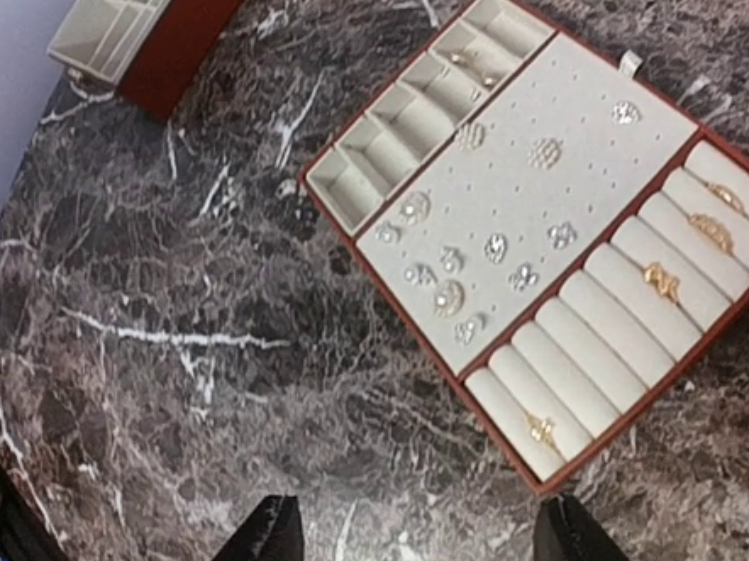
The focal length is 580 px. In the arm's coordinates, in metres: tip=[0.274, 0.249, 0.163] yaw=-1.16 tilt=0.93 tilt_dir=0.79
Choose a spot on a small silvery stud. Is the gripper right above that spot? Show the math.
Small silvery stud: pixel (497, 243)
Where the gripper would land: (584, 480)
Offset right in the picture ≈ -0.026 m
Offset up in the picture ≈ 0.102 m
Picture right, in the arm's axes = (cos(yaw), sin(yaw)) = (cos(-1.16), sin(-1.16)) = (0.399, -0.917)
Picture up, in the arm's axes = (-sin(yaw), cos(yaw)) = (0.917, 0.399)
Move = offset right × picture right + offset up × picture up = -0.026 × (0.399, -0.917) + 0.102 × (0.917, 0.399) = (0.083, 0.065) m
Target = tip + move = (0.274, 0.249) + (0.083, 0.065) = (0.357, 0.314) m
Length of the move = √(0.083² + 0.065²) = 0.105 m
Lined up (within 0.02 m)? 0.105 ≥ 0.02, so no
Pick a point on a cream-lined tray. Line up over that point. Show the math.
Cream-lined tray: pixel (565, 236)
Where the gripper would land: (584, 480)
Offset right in the picture ≈ 0.004 m
Offset up in the picture ≈ 0.100 m
Picture right, in the arm's axes = (cos(yaw), sin(yaw)) = (cos(-1.16), sin(-1.16)) = (0.399, -0.917)
Picture up, in the arm's axes = (-sin(yaw), cos(yaw)) = (0.917, 0.399)
Move = offset right × picture right + offset up × picture up = 0.004 × (0.399, -0.917) + 0.100 × (0.917, 0.399) = (0.093, 0.036) m
Target = tip + move = (0.274, 0.249) + (0.093, 0.036) = (0.367, 0.285) m
Length of the move = √(0.093² + 0.036²) = 0.100 m
Already lined up (within 0.02 m)? 0.100 ≥ 0.02, so no
